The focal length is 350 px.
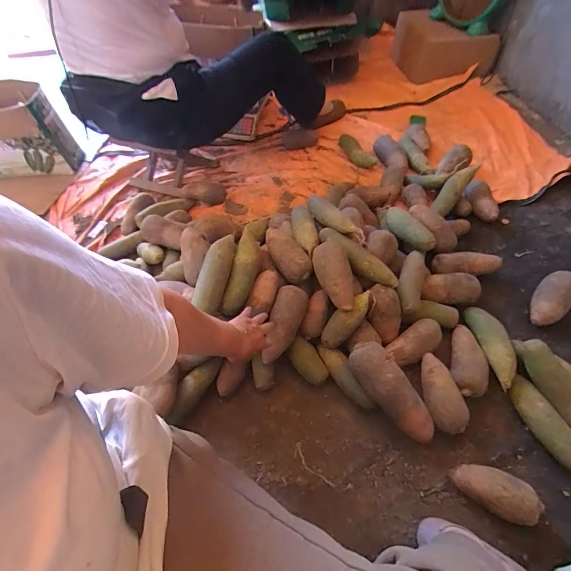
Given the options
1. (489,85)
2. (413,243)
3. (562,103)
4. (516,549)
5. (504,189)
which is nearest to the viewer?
(516,549)

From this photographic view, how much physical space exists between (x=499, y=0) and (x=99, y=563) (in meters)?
1.797

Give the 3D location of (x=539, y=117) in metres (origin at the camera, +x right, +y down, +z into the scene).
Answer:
(0.939, -0.622, 1.277)

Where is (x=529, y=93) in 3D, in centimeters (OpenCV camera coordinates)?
(91.0, -71.3, 128.4)

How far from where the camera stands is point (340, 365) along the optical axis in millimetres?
734

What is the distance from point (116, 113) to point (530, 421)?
1165mm

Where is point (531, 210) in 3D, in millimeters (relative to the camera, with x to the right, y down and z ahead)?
(721, -220, 1013)

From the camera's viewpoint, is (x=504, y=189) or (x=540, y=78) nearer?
(x=504, y=189)

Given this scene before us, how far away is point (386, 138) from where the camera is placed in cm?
117.0

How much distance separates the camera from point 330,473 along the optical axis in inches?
26.46

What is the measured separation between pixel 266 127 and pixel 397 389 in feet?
3.627

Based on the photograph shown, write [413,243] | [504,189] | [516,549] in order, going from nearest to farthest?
[516,549] < [413,243] < [504,189]

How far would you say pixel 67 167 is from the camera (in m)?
1.150

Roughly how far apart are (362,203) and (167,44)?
0.613m

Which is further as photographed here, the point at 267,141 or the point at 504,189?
the point at 267,141

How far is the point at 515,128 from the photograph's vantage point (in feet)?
3.912

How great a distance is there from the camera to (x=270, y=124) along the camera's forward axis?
1347 millimetres

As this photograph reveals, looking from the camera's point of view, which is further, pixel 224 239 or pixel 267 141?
pixel 267 141

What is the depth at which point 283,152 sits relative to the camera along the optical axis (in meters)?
1.257

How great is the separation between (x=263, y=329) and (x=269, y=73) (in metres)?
0.723

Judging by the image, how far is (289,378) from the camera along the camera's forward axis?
769 millimetres

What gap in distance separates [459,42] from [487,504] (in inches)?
60.97

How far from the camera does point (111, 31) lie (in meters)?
0.701
